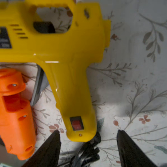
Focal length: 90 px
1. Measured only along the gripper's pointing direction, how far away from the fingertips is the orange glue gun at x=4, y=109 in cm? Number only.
0.6
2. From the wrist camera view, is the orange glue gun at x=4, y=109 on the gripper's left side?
yes
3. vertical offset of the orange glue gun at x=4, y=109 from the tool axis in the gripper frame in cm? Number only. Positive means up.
2.5
